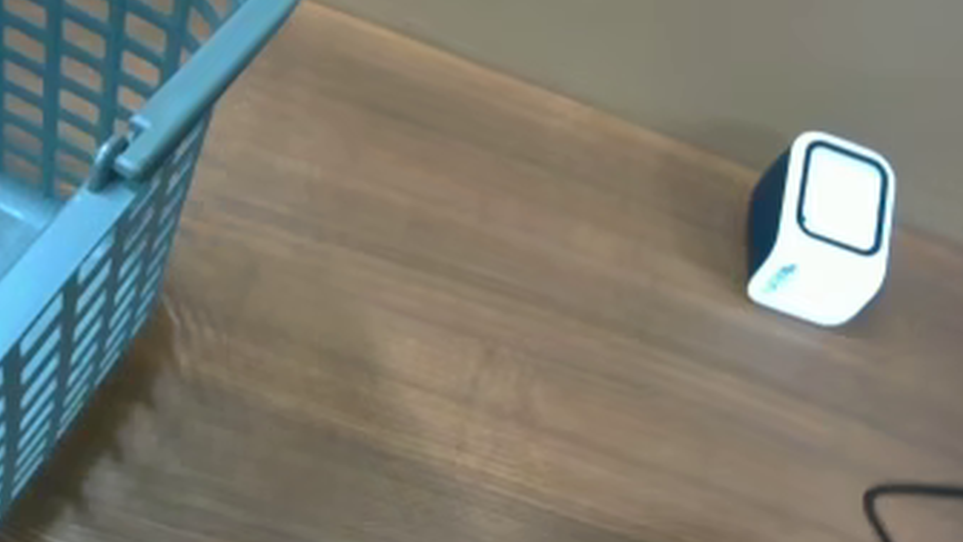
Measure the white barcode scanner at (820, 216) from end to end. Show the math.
Real size ≈ 14.6 cm
Endpoints: (812, 321), (827, 132)
Size in the image = √((827 − 812)² + (321 − 132)²) = 190 px
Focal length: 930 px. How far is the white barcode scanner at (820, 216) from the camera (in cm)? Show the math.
Depth = focal length × real size / size in the image = 930 × 14.6 / 190 = 71.5 cm
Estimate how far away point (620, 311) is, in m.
0.69
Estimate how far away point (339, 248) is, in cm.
66.1
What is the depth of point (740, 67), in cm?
75.2
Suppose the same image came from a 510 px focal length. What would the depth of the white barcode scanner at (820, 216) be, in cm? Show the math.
Depth = focal length × real size / size in the image = 510 × 14.6 / 190 = 39.2 cm
